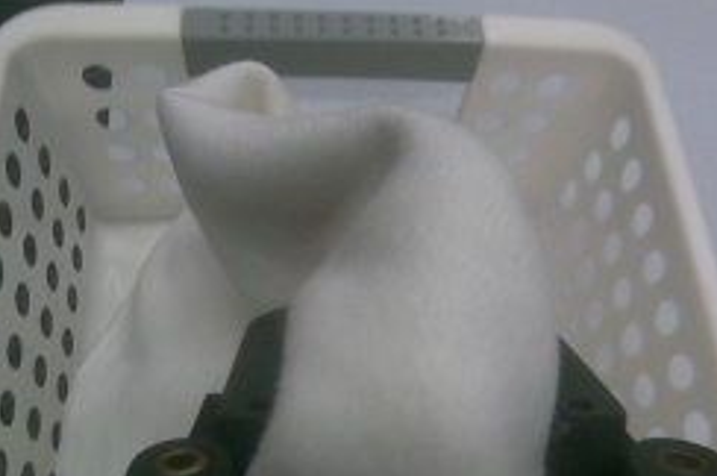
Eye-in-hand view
Determine whether the cloth at [401, 307] is down or up from the grey handle in the image.
=> down
What depth direction, closer to the camera or farther from it, takes the grey handle to the cloth at [401, 307]?
=> closer
